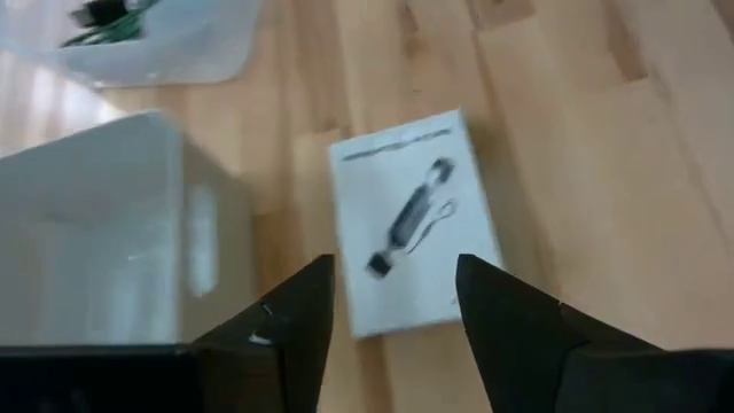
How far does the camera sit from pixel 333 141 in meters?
0.251

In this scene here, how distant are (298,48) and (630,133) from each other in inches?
8.98

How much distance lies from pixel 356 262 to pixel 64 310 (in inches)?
9.08

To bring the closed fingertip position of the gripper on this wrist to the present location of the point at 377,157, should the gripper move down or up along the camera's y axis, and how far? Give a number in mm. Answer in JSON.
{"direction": "up", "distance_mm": 50}

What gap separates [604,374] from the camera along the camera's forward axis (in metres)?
0.050

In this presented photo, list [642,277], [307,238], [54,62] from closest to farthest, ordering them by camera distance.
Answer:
1. [642,277]
2. [307,238]
3. [54,62]

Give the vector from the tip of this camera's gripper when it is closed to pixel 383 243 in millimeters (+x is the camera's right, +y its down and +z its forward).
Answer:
(-2, 0, 98)

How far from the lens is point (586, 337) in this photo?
60mm

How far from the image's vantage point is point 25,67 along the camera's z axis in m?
0.379

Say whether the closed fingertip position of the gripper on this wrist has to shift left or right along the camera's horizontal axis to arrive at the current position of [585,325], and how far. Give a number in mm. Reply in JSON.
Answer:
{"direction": "right", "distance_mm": 28}

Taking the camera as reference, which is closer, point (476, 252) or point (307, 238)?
point (476, 252)

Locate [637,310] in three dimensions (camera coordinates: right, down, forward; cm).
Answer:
(13.5, 5.1, 18.6)

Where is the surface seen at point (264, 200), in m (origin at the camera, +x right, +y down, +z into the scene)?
(-0.072, -0.006, 0.254)

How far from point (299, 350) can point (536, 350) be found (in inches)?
1.67

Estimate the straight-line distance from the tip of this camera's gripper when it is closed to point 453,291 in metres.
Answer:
0.092

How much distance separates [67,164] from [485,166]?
0.261 metres

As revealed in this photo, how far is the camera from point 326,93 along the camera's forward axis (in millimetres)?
263

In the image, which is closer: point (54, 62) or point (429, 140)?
point (429, 140)

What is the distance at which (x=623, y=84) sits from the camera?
0.705 feet

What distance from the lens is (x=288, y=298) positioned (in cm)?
7.4

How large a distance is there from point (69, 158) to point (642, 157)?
33.8cm

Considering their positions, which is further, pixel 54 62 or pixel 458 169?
pixel 54 62

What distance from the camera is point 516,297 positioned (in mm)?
76

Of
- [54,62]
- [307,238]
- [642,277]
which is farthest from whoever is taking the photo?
[54,62]

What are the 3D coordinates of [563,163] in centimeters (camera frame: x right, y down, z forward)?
(10.8, -2.6, 20.6)

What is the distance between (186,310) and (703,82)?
0.294m

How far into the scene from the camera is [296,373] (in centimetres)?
6.6
